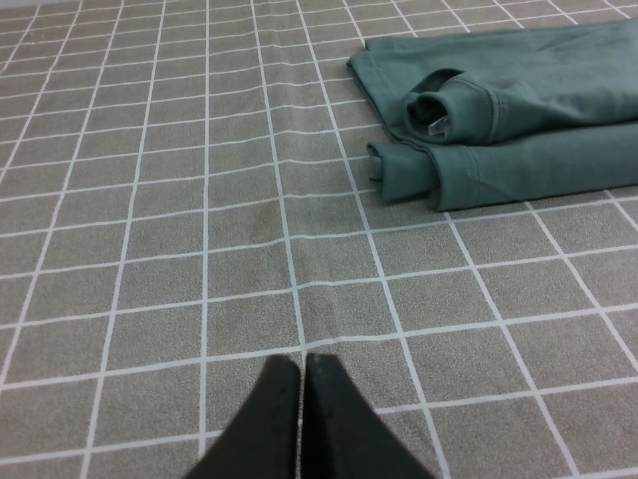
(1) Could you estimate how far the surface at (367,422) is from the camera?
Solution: 0.088 m.
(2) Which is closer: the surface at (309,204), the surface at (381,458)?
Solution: The surface at (381,458).
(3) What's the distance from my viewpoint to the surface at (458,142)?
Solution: 0.368 m.
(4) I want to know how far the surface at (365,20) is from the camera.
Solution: 0.591 m.
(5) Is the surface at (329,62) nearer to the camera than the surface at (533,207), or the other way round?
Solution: The surface at (533,207).
